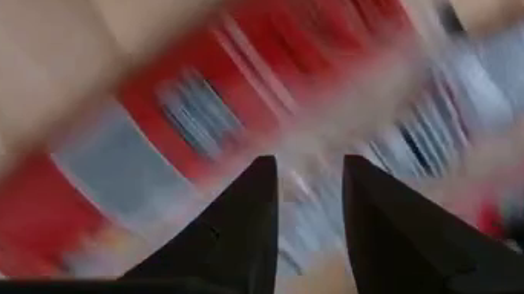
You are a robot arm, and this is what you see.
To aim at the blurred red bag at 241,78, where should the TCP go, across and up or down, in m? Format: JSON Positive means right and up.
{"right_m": -0.019, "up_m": 0.006}

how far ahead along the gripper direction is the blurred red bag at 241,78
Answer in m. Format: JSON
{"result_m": 0.044}

